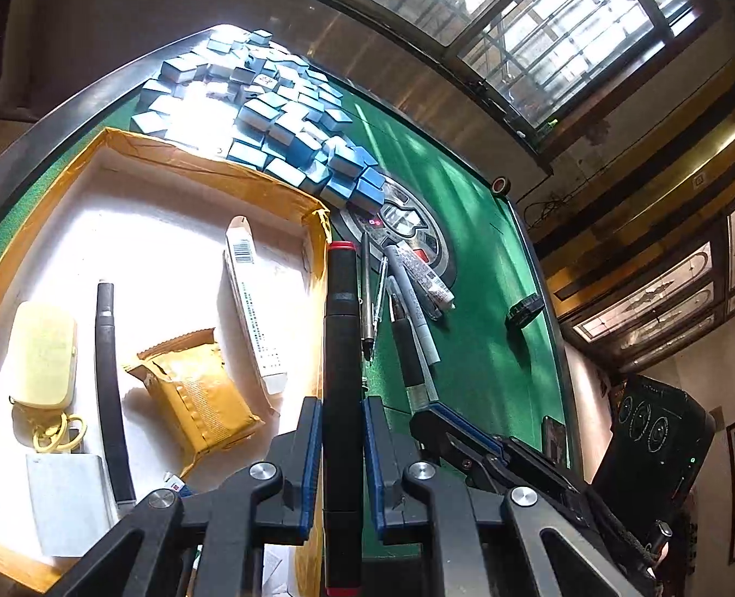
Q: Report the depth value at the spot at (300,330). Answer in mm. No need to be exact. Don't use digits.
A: two hundred sixty-two millimetres
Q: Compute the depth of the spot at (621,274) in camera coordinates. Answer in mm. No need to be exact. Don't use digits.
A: one thousand five hundred forty-eight millimetres
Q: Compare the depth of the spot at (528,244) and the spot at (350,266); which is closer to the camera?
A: the spot at (350,266)
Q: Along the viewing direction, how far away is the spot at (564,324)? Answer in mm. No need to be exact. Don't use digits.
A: two thousand five hundred seventy-two millimetres
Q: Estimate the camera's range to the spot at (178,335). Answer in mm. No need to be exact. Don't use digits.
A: one hundred eighty-four millimetres
